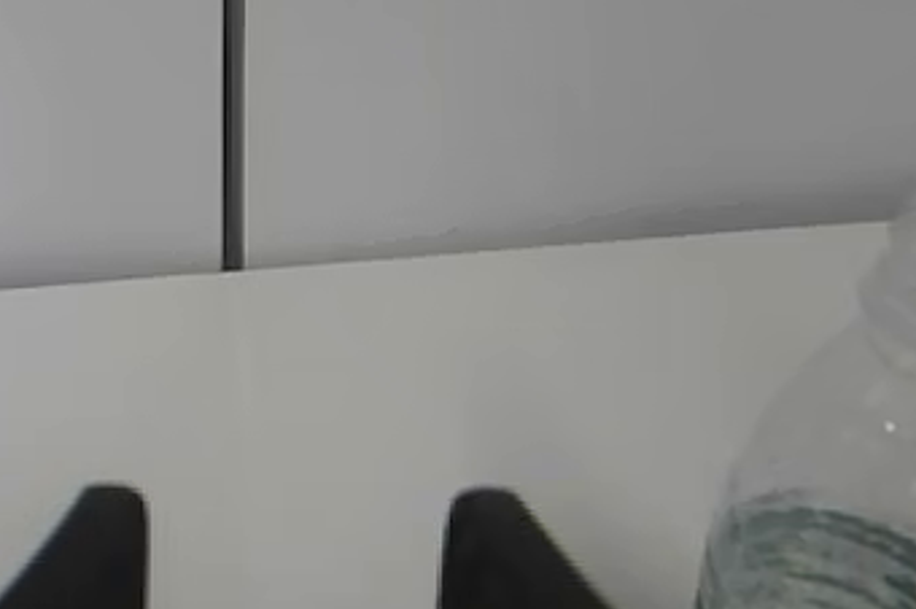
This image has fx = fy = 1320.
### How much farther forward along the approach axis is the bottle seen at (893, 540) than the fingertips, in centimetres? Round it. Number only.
10

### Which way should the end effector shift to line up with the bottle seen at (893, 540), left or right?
right

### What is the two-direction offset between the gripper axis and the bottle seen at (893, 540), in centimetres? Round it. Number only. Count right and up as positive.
11, -7

